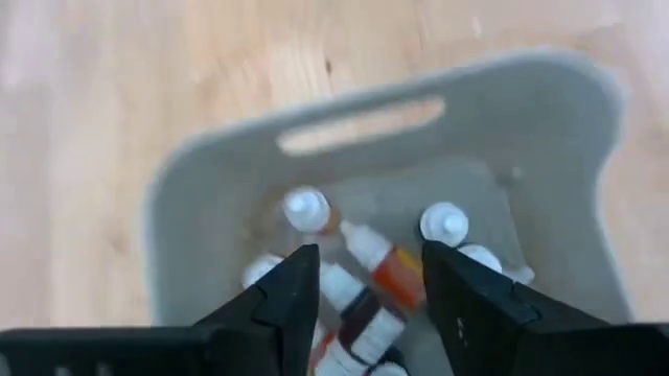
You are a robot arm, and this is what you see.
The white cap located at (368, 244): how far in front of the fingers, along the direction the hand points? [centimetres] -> The white cap located at (368, 244) is 3.5 cm ahead.
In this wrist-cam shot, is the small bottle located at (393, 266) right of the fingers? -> Yes
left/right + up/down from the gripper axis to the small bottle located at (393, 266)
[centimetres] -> In the end effector's frame, pointing the fingers straight at the small bottle located at (393, 266) calls for a shift of 1.4 cm right and 2.5 cm down.
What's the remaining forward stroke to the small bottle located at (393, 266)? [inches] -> The small bottle located at (393, 266): 1.2 in.
